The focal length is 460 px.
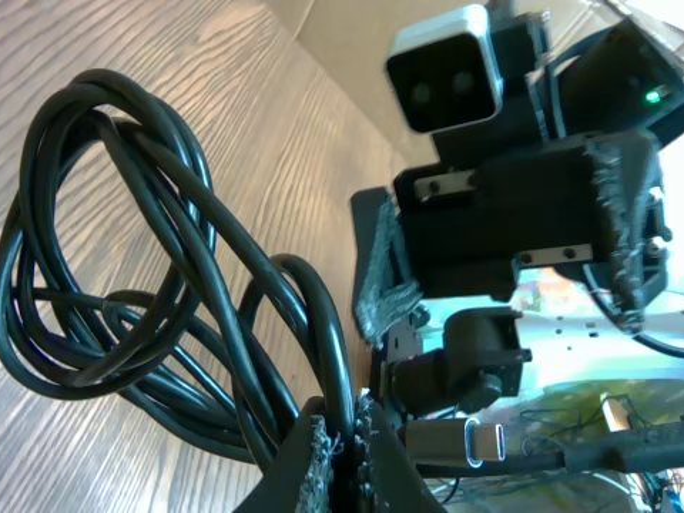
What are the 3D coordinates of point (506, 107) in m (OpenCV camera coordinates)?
(0.071, -0.065, 0.199)

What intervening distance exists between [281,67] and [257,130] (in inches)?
7.36

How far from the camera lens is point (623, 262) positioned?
0.15 metres

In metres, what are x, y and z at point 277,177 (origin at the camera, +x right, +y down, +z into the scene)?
(-0.081, -0.099, 0.580)

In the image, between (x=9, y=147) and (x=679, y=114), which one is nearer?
(x=679, y=114)

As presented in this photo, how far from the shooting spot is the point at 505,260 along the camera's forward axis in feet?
0.74

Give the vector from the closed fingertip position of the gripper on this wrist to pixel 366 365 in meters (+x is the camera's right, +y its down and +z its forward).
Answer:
(0.028, 0.093, 0.446)

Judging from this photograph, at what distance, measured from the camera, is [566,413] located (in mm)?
1557

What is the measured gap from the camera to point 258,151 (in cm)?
57.7

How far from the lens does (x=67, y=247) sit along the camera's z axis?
13.31 inches

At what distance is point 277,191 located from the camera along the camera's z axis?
0.57 metres

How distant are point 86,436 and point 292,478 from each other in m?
0.29

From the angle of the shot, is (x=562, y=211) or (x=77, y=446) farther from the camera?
(x=77, y=446)

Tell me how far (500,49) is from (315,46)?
2.370ft

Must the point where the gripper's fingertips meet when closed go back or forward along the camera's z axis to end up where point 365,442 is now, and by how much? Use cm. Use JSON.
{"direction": "back", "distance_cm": 2.3}

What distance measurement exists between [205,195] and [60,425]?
255 mm

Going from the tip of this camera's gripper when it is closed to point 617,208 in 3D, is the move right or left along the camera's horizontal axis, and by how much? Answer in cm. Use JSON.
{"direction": "right", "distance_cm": 9.5}

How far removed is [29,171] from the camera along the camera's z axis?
0.15 meters

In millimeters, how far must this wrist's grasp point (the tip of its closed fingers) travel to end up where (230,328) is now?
31

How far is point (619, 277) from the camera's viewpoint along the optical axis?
150 millimetres

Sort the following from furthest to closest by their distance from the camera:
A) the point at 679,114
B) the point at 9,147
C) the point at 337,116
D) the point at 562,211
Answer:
the point at 337,116 > the point at 9,147 > the point at 679,114 > the point at 562,211

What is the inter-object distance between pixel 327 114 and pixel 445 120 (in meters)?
0.62

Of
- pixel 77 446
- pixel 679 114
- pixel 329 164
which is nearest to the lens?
pixel 679 114

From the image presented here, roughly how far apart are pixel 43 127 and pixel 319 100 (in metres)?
0.69

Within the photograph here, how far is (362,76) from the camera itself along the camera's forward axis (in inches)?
33.64

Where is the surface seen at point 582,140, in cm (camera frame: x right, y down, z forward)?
(10.2, -4.9, 19.4)
